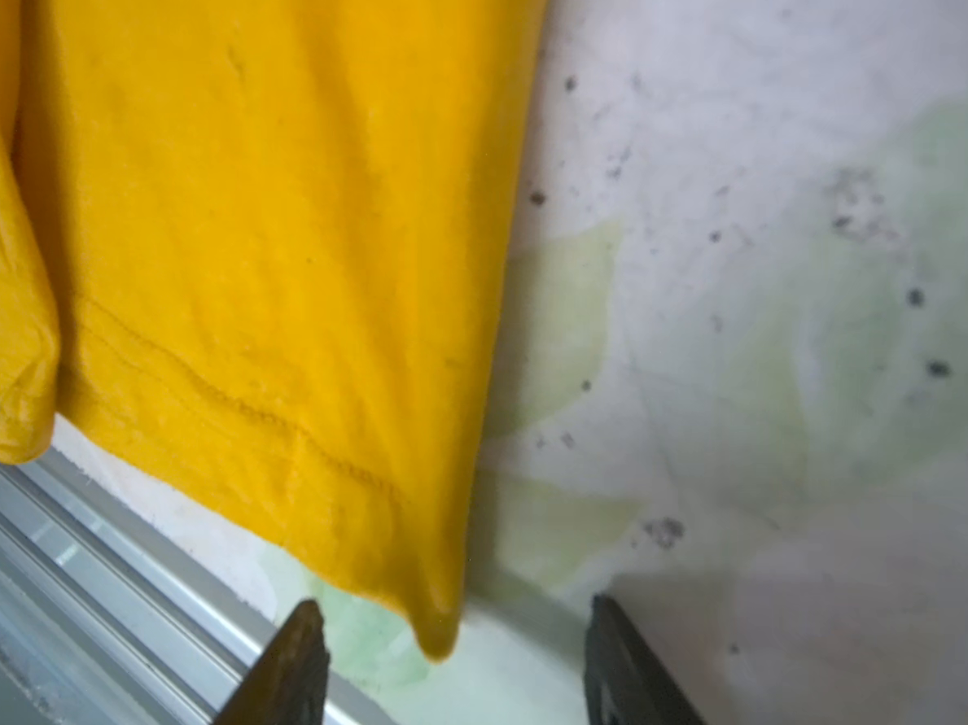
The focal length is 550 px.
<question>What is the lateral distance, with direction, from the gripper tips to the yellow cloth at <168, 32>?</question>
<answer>left: 5.0 centimetres</answer>
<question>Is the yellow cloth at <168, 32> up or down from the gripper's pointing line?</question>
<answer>up</answer>
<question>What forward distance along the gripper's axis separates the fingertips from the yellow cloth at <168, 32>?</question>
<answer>4.8 centimetres</answer>
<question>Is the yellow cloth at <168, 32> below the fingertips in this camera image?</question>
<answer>no</answer>
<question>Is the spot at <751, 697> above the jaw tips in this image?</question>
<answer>no</answer>
